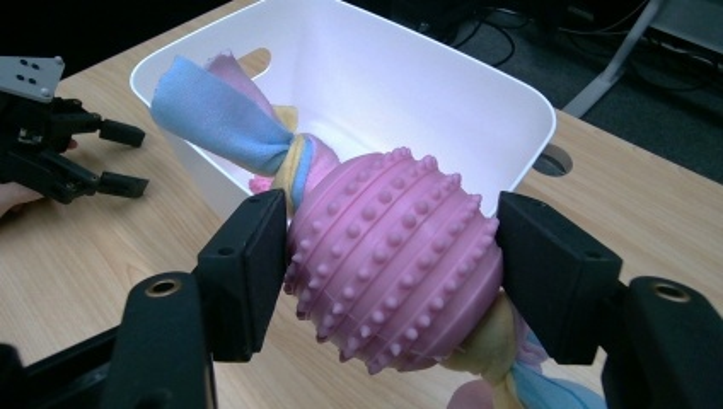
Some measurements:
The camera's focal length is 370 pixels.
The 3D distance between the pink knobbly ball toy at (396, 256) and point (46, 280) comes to 37.9 cm.
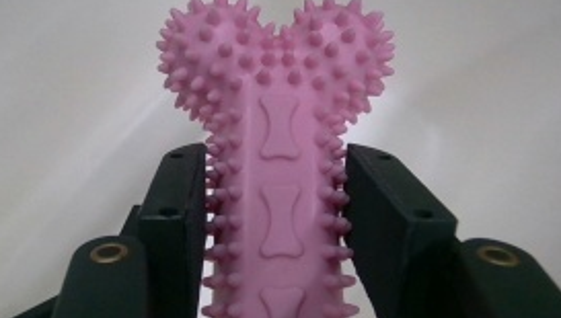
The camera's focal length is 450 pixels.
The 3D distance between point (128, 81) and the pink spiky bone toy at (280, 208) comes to 17.9 cm.
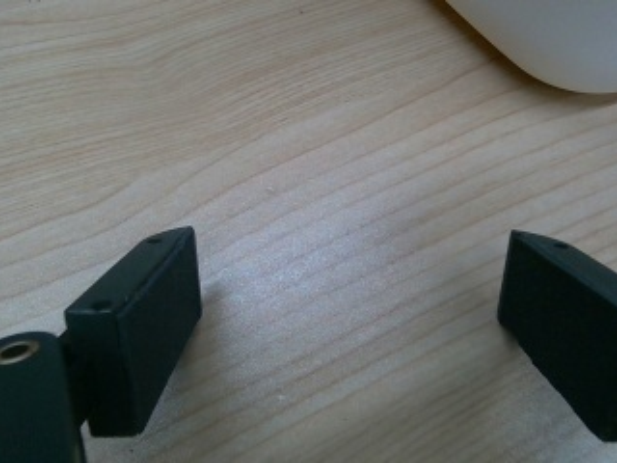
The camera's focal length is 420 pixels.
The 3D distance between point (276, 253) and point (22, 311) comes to 6.5 cm.
